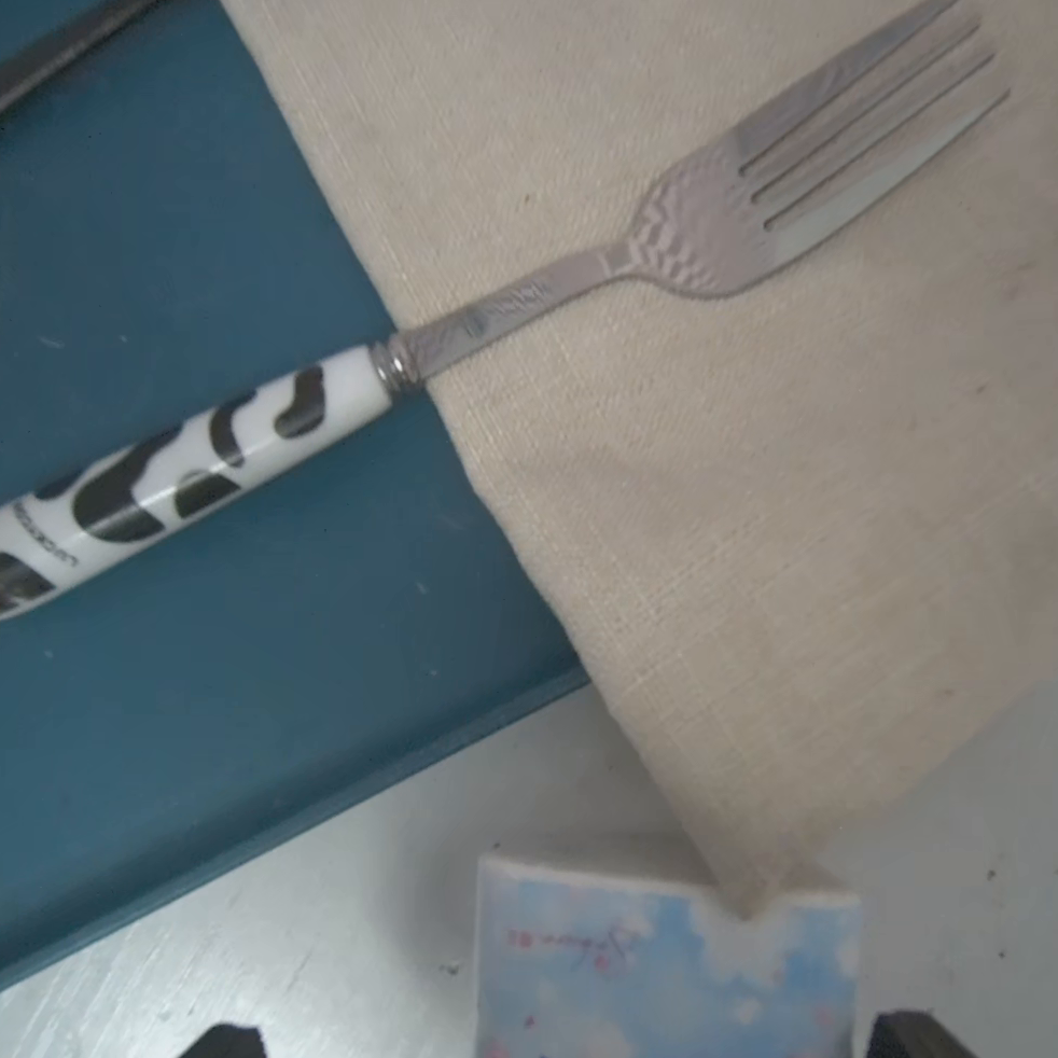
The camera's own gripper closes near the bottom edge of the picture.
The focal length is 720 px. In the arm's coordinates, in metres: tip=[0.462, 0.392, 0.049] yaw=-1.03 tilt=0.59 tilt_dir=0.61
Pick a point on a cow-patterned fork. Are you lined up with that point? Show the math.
Cow-patterned fork: at (162, 492)
Where the gripper would land: (541, 968)
Error right in the picture ≈ -0.064 m
Error up in the picture ≈ 0.074 m
Picture right, in the arm's axes = (cos(yaw), sin(yaw)) = (cos(-1.03), sin(-1.03)) = (0.515, -0.857)
Picture up, in the arm's axes = (-sin(yaw), cos(yaw)) = (0.857, 0.515)
Move = error right × picture right + error up × picture up = -0.064 × (0.515, -0.857) + 0.074 × (0.857, 0.515) = (0.030, 0.093) m
Goal = tip + move = (0.462, 0.392) + (0.030, 0.093) = (0.492, 0.485) m
Length of the move = √(0.030² + 0.093²) = 0.098 m
Lined up (within 0.02 m)? 0.098 ≥ 0.02, so no
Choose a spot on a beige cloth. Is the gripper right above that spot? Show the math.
Beige cloth: at (887, 404)
Where the gripper would land: (541, 968)
Error right in the picture ≈ 0.056 m
Error up in the picture ≈ 0.088 m
Picture right, in the arm's axes = (cos(yaw), sin(yaw)) = (cos(-1.03), sin(-1.03)) = (0.515, -0.857)
Picture up, in the arm's axes = (-sin(yaw), cos(yaw)) = (0.857, 0.515)
Move = error right × picture right + error up × picture up = 0.056 × (0.515, -0.857) + 0.088 × (0.857, 0.515) = (0.104, -0.003) m
Goal = tip + move = (0.462, 0.392) + (0.104, -0.003) = (0.566, 0.389) m
Length of the move = √(0.104² + (-0.003)²) = 0.104 m
Lined up (within 0.02 m)? 0.104 ≥ 0.02, so no
